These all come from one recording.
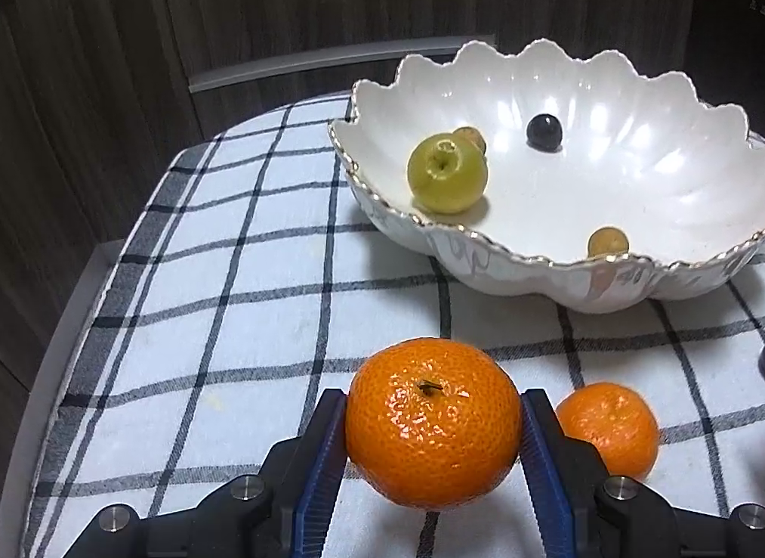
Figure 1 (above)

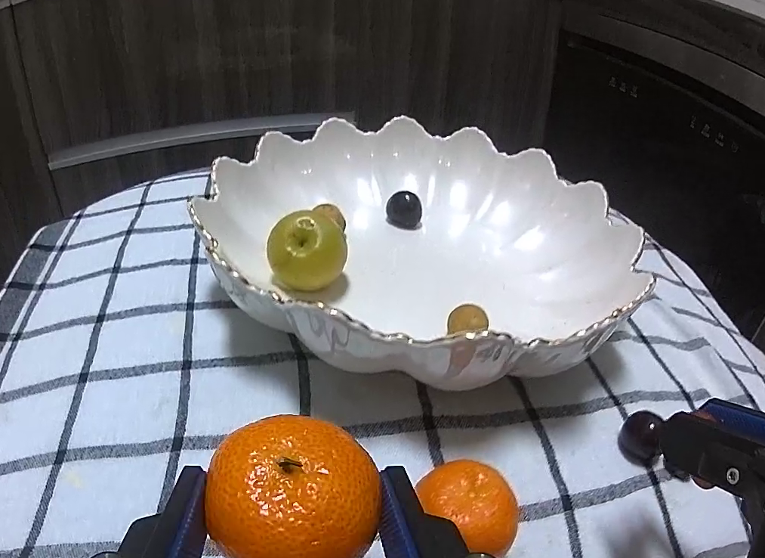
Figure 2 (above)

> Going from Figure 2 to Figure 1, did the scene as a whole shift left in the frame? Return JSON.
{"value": "no"}
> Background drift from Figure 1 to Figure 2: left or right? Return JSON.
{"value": "left"}
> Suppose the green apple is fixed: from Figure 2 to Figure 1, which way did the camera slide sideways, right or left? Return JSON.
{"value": "left"}
